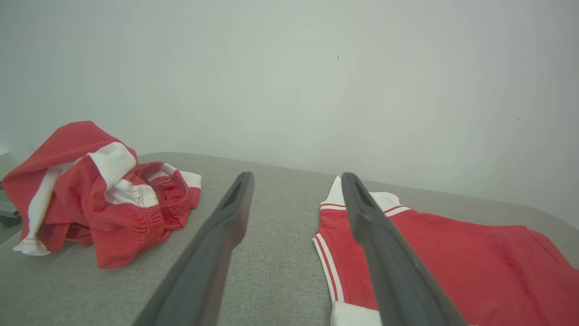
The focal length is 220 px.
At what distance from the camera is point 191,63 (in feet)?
1.776

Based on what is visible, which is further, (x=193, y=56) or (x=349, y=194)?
(x=193, y=56)

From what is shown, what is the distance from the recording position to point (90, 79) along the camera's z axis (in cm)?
55.4

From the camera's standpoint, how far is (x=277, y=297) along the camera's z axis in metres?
0.212

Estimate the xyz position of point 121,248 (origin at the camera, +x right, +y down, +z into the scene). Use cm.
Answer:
(-15.5, 7.0, 19.5)

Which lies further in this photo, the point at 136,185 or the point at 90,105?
the point at 90,105

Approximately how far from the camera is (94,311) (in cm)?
17.9

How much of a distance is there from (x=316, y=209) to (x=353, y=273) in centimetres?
11.6

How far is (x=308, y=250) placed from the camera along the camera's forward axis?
0.266 meters

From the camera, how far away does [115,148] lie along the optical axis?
20.9cm

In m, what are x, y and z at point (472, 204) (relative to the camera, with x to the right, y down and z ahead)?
(0.407, 0.073, 0.468)

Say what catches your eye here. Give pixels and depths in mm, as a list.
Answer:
- garment (452, 253): 296 mm

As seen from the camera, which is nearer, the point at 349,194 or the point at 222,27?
the point at 349,194

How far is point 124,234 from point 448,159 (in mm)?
787

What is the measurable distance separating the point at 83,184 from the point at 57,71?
0.621m

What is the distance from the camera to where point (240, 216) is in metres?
0.086

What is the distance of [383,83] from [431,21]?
173mm

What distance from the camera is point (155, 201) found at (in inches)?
8.50
